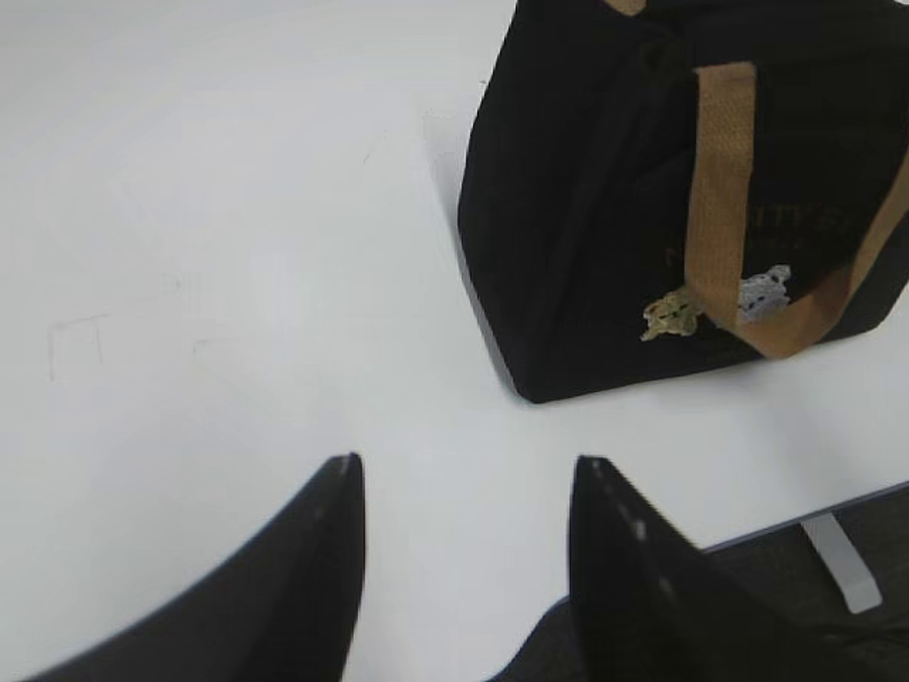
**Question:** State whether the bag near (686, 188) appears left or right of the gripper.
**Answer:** Right, no doubt.

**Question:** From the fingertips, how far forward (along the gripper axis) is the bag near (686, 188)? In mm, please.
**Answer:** Roughly 207 millimeters ahead of the tips.

